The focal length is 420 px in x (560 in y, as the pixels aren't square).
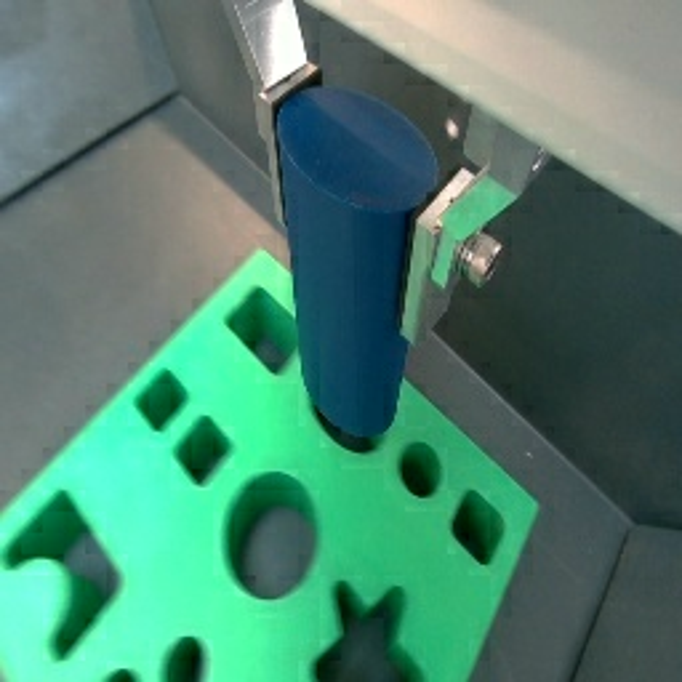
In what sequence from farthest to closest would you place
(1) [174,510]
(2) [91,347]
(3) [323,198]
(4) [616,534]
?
1. (2) [91,347]
2. (4) [616,534]
3. (1) [174,510]
4. (3) [323,198]

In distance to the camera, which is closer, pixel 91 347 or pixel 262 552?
pixel 262 552

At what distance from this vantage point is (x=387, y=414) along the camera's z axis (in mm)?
177

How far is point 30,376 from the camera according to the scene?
31.4 cm

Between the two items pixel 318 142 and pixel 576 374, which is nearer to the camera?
pixel 318 142

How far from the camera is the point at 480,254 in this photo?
11.1 centimetres

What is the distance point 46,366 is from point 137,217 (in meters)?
0.13

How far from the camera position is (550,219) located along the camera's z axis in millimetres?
249

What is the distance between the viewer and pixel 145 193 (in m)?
0.41

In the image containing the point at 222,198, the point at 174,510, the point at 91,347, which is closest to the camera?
the point at 174,510

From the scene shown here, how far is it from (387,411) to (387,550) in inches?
3.13

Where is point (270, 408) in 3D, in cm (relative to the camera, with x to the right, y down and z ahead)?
(-3.9, 3.2, 25.8)

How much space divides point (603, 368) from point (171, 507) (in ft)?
0.89

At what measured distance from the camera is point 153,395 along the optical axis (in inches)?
10.63

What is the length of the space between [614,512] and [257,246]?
32.2 centimetres

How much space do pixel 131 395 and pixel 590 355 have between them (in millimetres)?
292

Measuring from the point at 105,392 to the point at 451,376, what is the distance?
0.875 ft

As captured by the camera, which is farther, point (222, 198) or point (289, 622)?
point (222, 198)

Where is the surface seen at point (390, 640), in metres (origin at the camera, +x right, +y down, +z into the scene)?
(0.032, 0.125, 0.230)

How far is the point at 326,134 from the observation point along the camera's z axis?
4.93 inches

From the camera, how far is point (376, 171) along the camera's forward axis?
119mm

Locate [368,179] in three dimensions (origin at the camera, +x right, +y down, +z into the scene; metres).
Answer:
(0.010, -0.034, 0.117)

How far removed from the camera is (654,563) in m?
0.26
